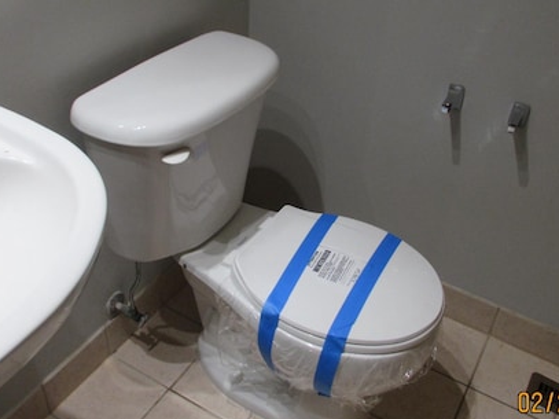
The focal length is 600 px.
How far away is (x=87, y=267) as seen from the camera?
569 mm

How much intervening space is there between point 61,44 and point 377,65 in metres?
0.69

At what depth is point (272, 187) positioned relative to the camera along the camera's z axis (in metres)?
1.72

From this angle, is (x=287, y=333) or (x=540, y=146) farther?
(x=540, y=146)

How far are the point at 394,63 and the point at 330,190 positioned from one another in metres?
0.41

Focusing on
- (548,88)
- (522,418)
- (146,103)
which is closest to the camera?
(146,103)

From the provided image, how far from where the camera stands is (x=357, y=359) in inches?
41.1

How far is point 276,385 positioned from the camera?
1368 millimetres

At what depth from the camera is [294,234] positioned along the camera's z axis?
1207mm

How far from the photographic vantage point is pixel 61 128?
109cm

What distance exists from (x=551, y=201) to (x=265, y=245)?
0.64m

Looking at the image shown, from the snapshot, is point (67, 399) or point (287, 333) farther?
point (67, 399)

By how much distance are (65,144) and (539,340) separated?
1283 millimetres

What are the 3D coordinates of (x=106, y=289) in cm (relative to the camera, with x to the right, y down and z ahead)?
(-40, 18, 138)

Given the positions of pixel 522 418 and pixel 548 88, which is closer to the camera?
pixel 548 88

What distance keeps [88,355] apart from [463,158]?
97cm

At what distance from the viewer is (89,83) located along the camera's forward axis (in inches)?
43.4

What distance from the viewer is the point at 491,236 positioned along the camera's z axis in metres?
1.44

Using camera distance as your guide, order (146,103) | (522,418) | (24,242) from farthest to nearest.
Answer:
(522,418)
(146,103)
(24,242)

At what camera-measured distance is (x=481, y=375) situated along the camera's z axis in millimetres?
1508

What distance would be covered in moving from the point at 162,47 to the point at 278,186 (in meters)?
0.60

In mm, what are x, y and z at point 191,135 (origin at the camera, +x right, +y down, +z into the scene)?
(-146, -124, 984)

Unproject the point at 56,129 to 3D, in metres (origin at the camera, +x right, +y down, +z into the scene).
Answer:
(-0.41, -0.15, 1.08)
